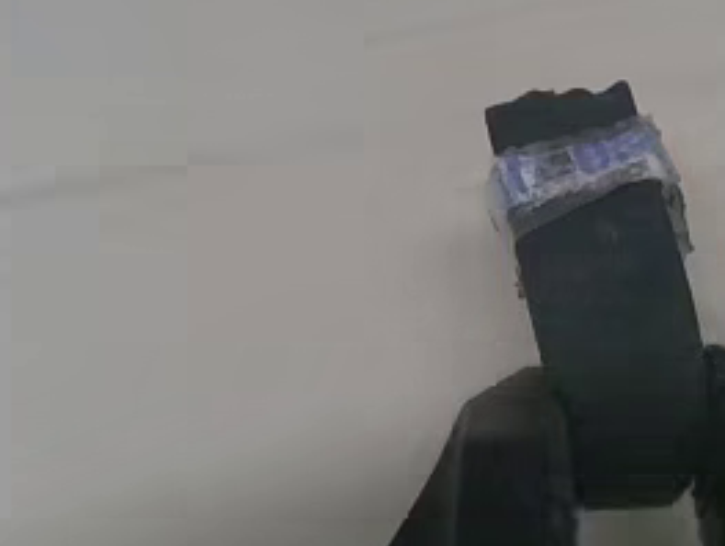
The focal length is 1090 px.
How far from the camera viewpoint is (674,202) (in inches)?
3.78

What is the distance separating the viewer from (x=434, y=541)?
0.233ft

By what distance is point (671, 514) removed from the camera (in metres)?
0.115

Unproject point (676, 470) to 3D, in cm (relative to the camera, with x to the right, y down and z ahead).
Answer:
(2.6, 1.6, 8.7)

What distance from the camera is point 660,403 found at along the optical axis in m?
0.087

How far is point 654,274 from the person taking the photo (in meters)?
0.091

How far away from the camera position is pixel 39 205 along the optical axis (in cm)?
16.4

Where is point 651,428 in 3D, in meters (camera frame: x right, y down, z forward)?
(0.024, 0.013, 0.087)

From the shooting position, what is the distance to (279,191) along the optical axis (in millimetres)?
159

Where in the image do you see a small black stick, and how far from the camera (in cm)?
[594,257], 9.3 cm

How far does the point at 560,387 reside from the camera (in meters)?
0.089
